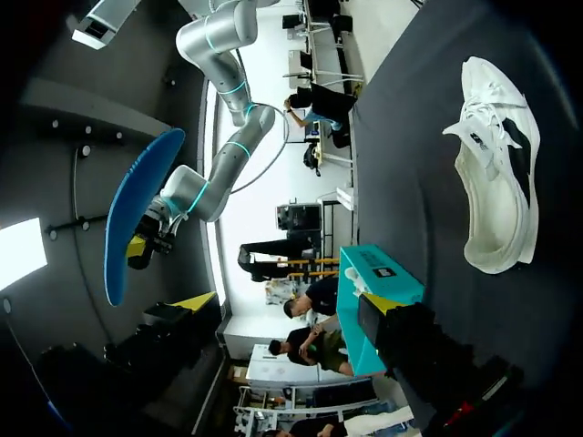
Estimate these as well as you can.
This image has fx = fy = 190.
<question>From where this photo was taken, how far away is point (266, 182)?
A) 5.0 metres
B) 3.2 metres
C) 2.0 metres</question>
<answer>B</answer>
<question>From where this photo was taken, how far away is point (396, 141)?
A) 0.5 metres
B) 0.1 metres
C) 1.0 metres
D) 0.2 metres</question>
<answer>A</answer>
<question>From where this photo was taken, how far away is point (268, 136)?
A) 10.0 metres
B) 5.5 metres
C) 3.0 metres</question>
<answer>C</answer>
